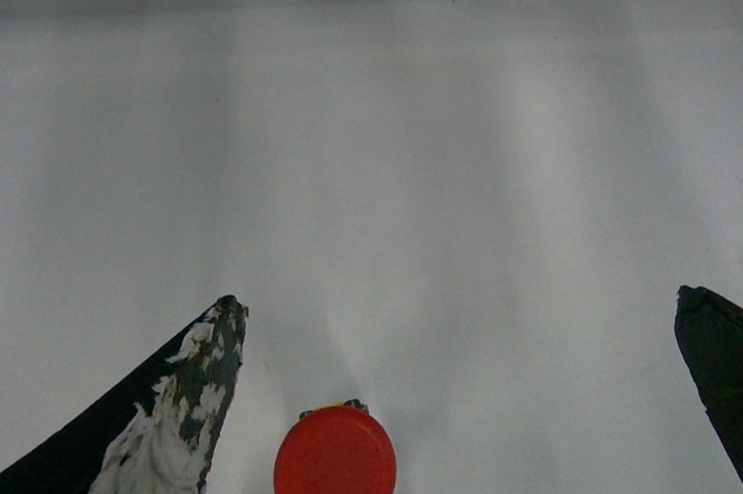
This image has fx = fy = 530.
Give the end-effector-frame move to the red button, all three parts. Round it. Don't use digits.

left: three centimetres; down: eight centimetres; forward: two centimetres

